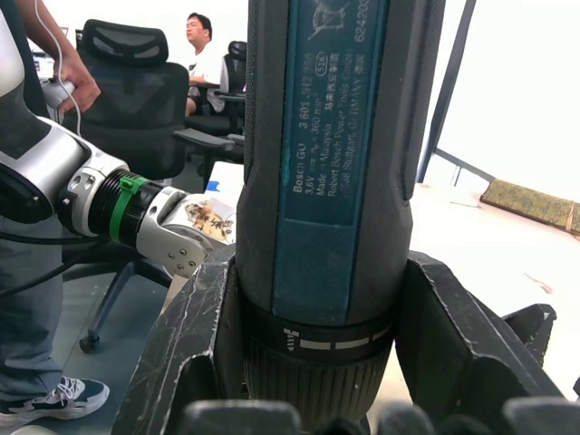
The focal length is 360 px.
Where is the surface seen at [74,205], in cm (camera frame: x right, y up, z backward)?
(-16.4, 1.1, -27.0)

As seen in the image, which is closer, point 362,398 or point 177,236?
point 362,398

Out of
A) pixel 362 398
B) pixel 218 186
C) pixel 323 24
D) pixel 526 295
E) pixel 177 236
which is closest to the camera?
pixel 323 24

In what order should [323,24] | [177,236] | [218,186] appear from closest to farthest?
1. [323,24]
2. [177,236]
3. [218,186]

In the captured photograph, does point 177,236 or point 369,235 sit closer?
point 369,235

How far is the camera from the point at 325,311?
0.231ft

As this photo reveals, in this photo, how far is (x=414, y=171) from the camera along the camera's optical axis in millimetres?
66

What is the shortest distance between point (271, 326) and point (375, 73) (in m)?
0.052

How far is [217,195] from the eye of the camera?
1.724 ft

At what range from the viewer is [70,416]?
0.890 meters

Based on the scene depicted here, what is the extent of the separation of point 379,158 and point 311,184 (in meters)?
0.013

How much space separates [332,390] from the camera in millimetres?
77

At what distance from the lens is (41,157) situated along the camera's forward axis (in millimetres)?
262

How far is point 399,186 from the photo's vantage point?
0.065 meters

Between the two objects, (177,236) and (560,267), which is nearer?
(177,236)

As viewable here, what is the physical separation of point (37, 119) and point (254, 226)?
0.929ft

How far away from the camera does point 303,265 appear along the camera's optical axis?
2.68 inches

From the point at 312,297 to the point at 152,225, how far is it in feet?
0.723

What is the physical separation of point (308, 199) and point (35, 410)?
3.628 ft

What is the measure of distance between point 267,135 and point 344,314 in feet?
0.122

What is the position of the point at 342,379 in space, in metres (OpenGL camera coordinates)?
(0.011, -0.034, -0.076)

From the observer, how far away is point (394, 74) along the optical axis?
60mm

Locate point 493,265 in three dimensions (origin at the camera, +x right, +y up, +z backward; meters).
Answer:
(0.251, -0.058, -0.448)
